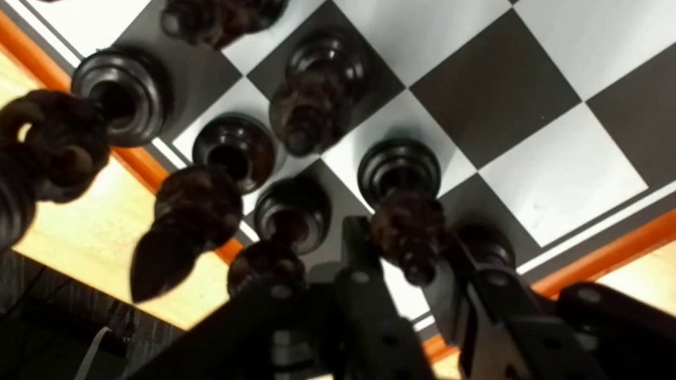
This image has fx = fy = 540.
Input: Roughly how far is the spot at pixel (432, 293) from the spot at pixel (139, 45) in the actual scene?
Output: about 13.1 centimetres
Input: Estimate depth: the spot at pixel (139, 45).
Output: about 18.8 centimetres
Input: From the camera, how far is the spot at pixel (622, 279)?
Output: about 22.8 centimetres
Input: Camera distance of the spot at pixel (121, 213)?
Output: about 23.9 centimetres
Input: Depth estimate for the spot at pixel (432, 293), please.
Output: about 16.1 centimetres
